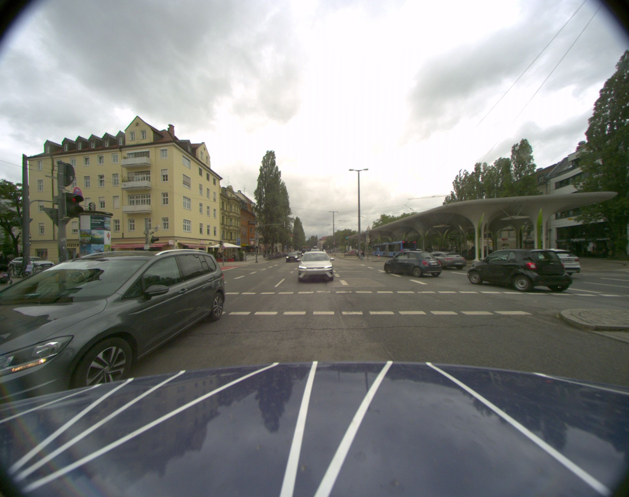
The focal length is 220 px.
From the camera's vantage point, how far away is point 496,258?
8886 millimetres

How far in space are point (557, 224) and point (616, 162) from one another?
20.6 meters

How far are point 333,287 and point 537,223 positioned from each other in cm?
2804

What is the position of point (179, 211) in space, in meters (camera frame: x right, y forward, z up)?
(-20.59, 33.43, 5.98)

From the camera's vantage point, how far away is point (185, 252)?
3757cm

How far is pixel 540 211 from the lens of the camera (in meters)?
23.5

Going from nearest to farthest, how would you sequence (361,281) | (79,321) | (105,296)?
(79,321)
(105,296)
(361,281)

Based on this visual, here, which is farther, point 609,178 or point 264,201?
point 264,201

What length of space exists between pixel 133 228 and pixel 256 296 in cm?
3624

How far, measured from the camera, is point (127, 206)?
108 ft

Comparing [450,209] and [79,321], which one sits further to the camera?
[450,209]

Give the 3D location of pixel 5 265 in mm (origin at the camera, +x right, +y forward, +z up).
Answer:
(-16227, 11541, -782)

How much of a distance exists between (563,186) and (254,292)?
2532 inches

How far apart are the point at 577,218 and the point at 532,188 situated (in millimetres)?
15455

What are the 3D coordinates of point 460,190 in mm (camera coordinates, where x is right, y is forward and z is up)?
(49442, 75397, 20627)

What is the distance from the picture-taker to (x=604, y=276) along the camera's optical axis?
14031mm

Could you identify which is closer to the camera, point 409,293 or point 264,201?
point 409,293

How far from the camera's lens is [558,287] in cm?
745

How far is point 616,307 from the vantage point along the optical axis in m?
6.24

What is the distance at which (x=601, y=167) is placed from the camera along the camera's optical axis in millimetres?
29819

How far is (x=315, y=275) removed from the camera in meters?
10.4

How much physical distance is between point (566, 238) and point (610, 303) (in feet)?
182

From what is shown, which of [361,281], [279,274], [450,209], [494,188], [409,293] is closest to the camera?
[409,293]
